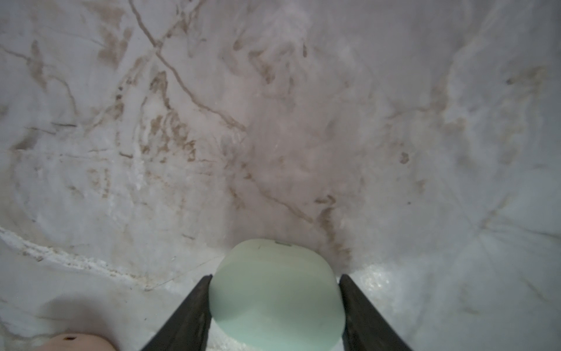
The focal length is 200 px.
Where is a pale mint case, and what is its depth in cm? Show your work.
Pixel: (275, 301)
Endpoints: (209, 294), (340, 294)
Apparent span = 340 - 209 = 131 px
True span ≈ 5.4 cm
Depth = focal length * true span / apparent span = 200 * 5.4 / 131 = 8.2 cm
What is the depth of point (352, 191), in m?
0.095
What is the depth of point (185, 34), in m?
0.095
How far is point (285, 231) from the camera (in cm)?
10.3
